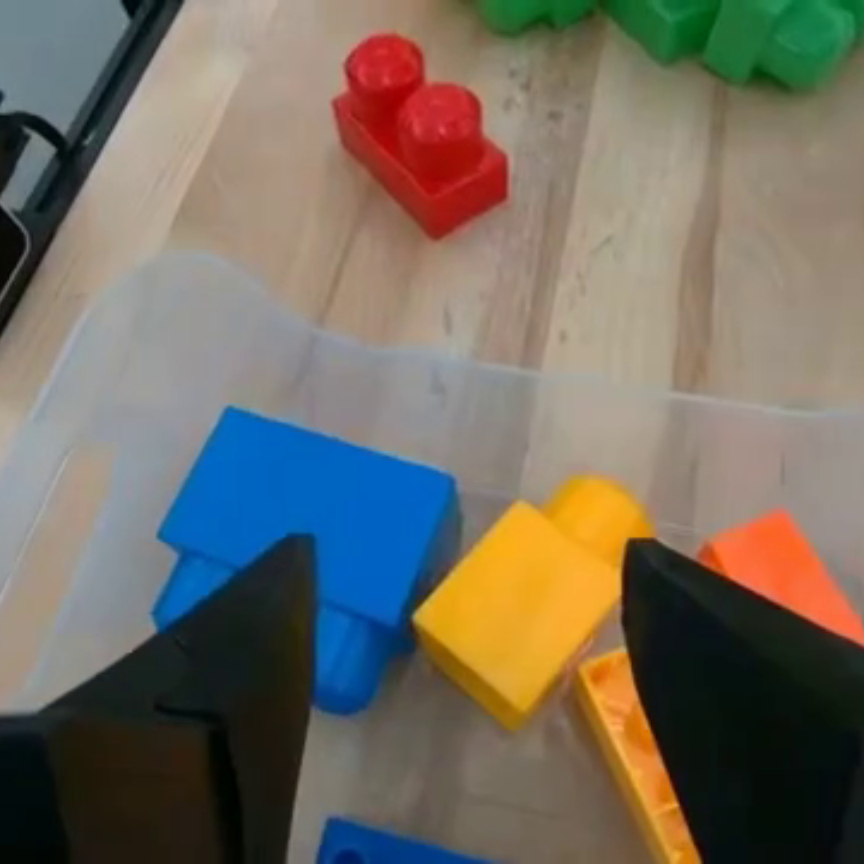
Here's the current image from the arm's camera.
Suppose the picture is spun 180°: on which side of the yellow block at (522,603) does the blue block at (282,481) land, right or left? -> right
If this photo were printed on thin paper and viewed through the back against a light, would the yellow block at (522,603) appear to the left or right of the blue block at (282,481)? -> left
